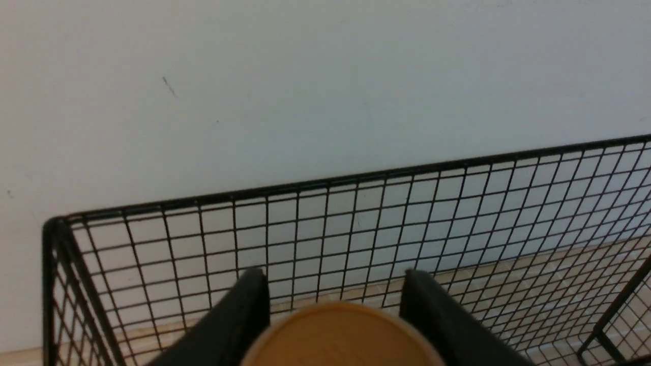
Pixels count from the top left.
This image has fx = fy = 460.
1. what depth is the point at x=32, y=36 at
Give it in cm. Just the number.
21.4
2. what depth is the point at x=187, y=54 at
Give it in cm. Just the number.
23.6
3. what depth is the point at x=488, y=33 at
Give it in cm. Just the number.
27.6
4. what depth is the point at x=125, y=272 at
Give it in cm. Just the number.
33.4
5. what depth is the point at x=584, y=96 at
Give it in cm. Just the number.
33.2
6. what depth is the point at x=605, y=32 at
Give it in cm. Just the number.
30.3
